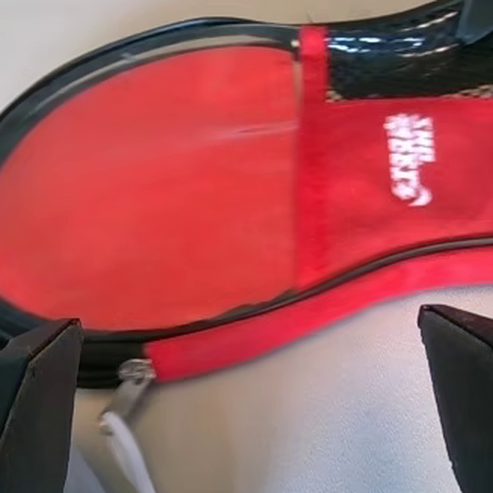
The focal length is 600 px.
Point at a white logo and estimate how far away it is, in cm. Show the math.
Location: (407, 130)
Edge pixels: (390, 161), (435, 158)
Apparent span = √((435 - 390)² + (161 - 158)²) = 45 px
Actual span ≈ 1.5 cm
Depth = focal length · actual span / apparent span = 600 · 1.5 / 45 = 20.0 cm
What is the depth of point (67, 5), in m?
0.328
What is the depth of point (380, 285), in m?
0.194
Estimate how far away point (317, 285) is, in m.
0.196
